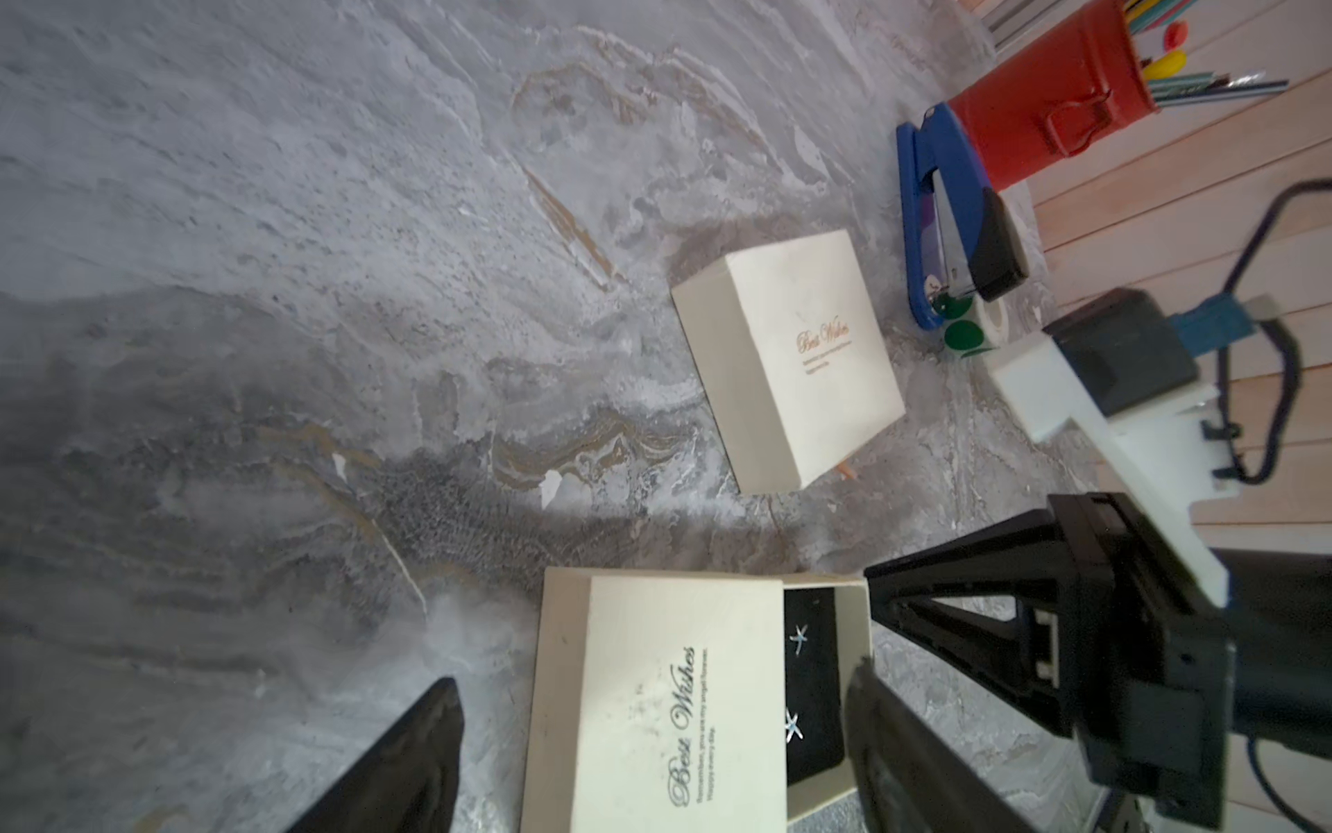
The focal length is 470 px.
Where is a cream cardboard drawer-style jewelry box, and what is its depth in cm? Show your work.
Pixel: (784, 337)
Opposite edges: (754, 248), (828, 469)
Span in pixels = √((828 − 754)² + (469 − 248)²) = 233 px
Real span ≈ 8.9 cm
Depth = focal length × real span / span in pixels = 470 × 8.9 / 233 = 18.0 cm
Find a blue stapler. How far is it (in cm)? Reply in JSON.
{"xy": [932, 146], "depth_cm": 33.7}
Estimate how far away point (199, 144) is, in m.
0.125
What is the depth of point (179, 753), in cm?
10.6
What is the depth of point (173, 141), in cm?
12.2
